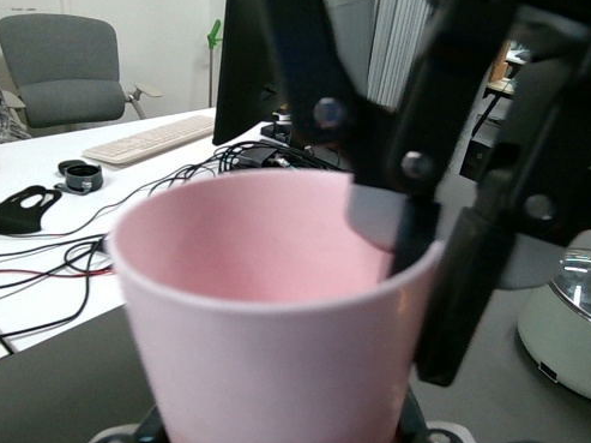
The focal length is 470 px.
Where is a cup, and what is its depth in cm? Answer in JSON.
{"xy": [275, 334], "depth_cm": 7.8}
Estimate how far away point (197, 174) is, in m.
1.12
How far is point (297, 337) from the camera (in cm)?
7.9
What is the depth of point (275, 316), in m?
0.08
